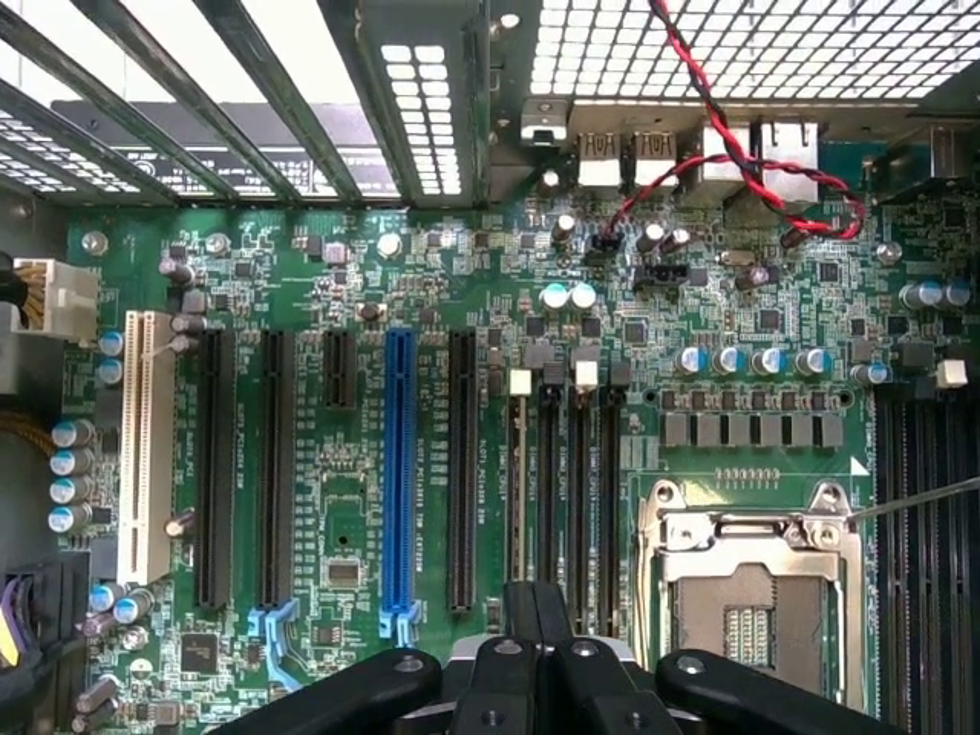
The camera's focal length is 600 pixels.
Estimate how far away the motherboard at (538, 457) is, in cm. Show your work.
Physical size ≈ 26.9 cm
Opposite edges: (68, 472), (874, 448)
Apparent size = √((874 - 68)² + (472 - 448)²) = 806 px
Depth = focal length × physical size / apparent size = 600 × 26.9 / 806 = 20.0 cm
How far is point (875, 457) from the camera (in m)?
0.203
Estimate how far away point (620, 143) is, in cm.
19.6
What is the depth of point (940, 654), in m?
0.198
